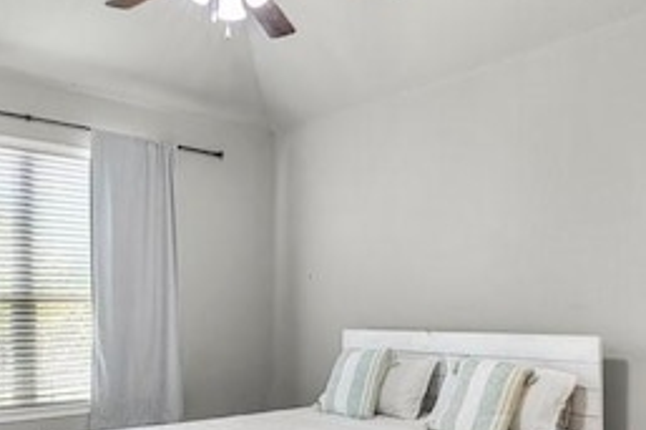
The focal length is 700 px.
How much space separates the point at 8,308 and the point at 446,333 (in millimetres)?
2851

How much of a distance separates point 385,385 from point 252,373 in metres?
1.87

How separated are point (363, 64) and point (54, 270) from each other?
253 cm

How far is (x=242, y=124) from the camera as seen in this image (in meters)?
6.00

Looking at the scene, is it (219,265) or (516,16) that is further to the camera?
(219,265)

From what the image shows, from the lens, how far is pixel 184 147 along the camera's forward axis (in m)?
5.61

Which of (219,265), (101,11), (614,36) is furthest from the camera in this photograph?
(219,265)

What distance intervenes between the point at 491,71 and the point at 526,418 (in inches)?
86.2

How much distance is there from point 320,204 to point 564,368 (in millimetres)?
2573

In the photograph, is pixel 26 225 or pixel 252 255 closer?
pixel 26 225

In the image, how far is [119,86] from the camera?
526cm

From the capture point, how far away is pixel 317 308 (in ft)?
18.3

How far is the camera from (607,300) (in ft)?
12.0

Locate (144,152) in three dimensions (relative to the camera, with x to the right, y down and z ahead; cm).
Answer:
(-126, -41, 534)

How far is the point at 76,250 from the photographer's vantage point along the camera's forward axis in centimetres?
506

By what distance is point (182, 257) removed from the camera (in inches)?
216

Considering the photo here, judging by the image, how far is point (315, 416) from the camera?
418 centimetres

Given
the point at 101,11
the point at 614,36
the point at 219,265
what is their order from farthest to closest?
the point at 219,265 → the point at 101,11 → the point at 614,36

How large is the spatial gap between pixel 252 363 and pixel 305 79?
2283mm

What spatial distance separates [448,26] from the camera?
14.2 ft

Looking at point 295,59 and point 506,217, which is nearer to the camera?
point 506,217

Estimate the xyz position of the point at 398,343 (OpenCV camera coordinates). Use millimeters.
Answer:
(517, 875, 4628)

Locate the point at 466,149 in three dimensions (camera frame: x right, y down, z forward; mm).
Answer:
(935, -397, 4551)
